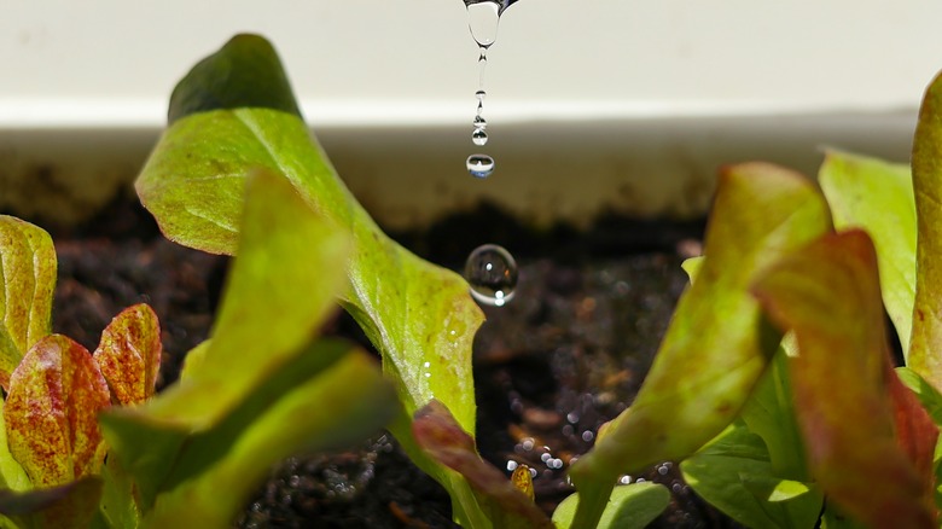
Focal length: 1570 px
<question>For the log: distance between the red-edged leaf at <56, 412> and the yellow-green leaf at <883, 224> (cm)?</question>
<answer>8.9 centimetres</answer>
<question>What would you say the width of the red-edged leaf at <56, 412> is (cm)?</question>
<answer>0.9 centimetres</answer>
